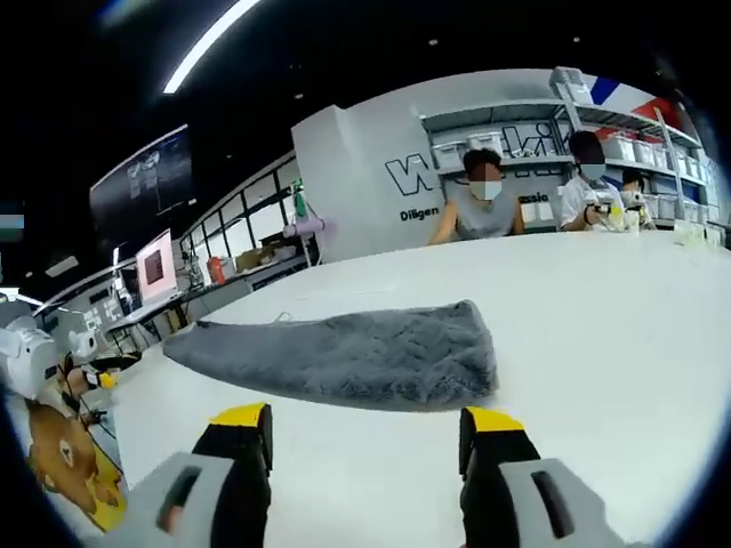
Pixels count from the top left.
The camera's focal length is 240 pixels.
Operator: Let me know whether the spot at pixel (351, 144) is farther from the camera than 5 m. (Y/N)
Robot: N
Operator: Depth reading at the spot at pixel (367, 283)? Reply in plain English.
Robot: I'd say 0.85 m.
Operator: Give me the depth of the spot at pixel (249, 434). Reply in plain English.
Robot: Around 0.07 m.
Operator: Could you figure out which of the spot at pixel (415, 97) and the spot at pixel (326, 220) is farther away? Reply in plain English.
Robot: Probably the spot at pixel (326, 220).
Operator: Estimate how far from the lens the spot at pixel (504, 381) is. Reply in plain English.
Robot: Roughly 0.20 m.
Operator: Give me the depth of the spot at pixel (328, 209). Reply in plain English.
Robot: Maybe 3.18 m.
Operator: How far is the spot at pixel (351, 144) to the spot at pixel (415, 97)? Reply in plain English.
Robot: Best guess: 1.08 m.
